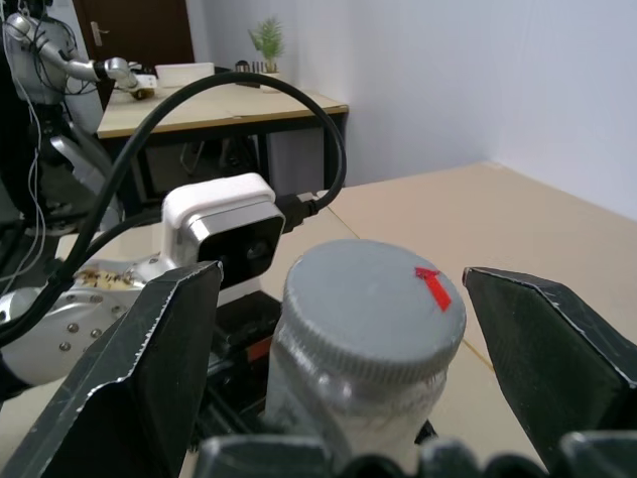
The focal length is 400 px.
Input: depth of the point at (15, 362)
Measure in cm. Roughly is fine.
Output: 21 cm
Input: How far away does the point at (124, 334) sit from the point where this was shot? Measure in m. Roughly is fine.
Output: 0.06 m
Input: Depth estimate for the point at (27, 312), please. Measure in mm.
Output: 181 mm
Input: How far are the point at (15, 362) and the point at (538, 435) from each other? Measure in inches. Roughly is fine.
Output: 10 in
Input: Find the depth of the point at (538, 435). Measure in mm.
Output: 75 mm
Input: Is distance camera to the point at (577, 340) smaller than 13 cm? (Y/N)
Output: Y
